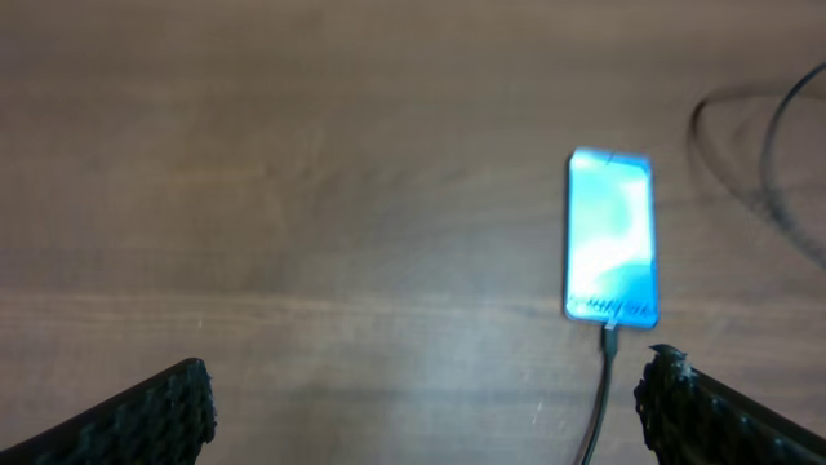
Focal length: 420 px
The phone at (612,291) sideways from the fingers: how far in cm? No need to be exact. Positive means left. Answer: -16
Guess how far the phone at (612,291) is from the lens. [cm] No need to be exact. Answer: 35
